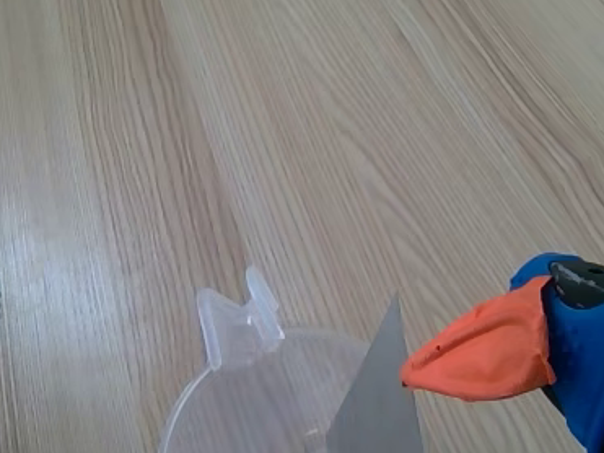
distance from camera to the spot at <586, 132> (centimeters)? Roughly is fine. Reply in plain English.
The distance from the camera to the spot at <586, 132> comes out to 35 centimetres.
What distance is the spot at <394, 20> from the camera at (centimeters)? Roughly is fine. Reply in plain English.
The spot at <394, 20> is at a depth of 42 centimetres.
I'd like the distance from the camera to the spot at <33, 292>. [centimeters] Roughly is fine. Reply in plain English.
Measured from the camera, the spot at <33, 292> is 39 centimetres away.
Out of the spot at <189, 427> and the spot at <67, 241>, which is closer in? Reply in plain English.
Comparing the spot at <189, 427> and the spot at <67, 241>, the smaller distance from the camera belongs to the spot at <189, 427>.
what's the real distance the spot at <586, 132> to the spot at <521, 171>
[centimeters] Roughly is fine. Reply in plain English.
A straight line from the spot at <586, 132> to the spot at <521, 171> would be 4 centimetres long.
How distant is the spot at <394, 20> from the spot at <189, 427> (centimeters)? Roughly is fine. Reply in plain English.
A string stretched from the spot at <189, 427> to the spot at <394, 20> would measure 30 centimetres.
